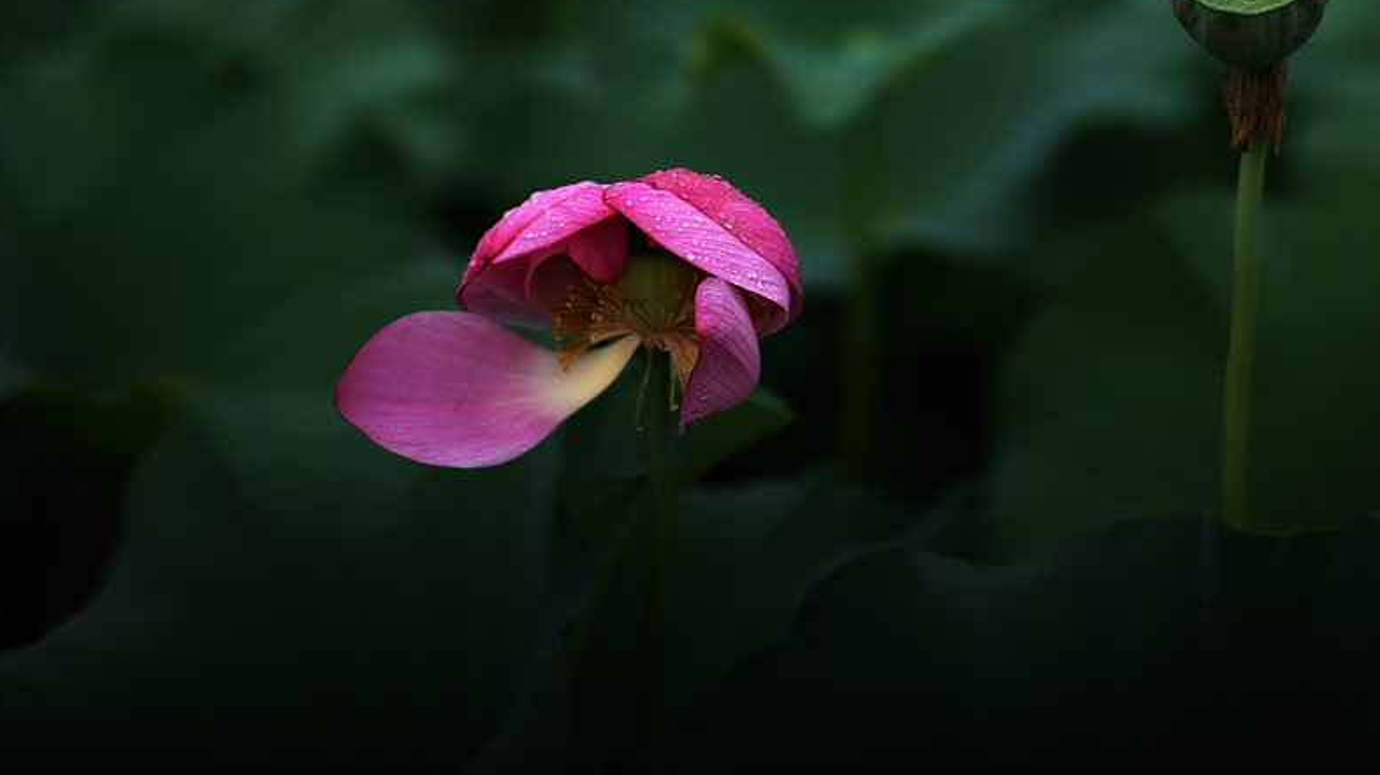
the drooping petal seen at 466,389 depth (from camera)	829 millimeters.
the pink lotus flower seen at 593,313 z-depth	845 millimeters.
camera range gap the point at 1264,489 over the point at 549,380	246 millimeters.
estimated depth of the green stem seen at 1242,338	873 millimeters.
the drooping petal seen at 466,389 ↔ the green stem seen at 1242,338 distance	341 millimeters.
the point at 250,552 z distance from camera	1017 millimeters.
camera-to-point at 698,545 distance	1080 millimeters.
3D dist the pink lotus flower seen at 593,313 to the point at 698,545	274 millimeters.
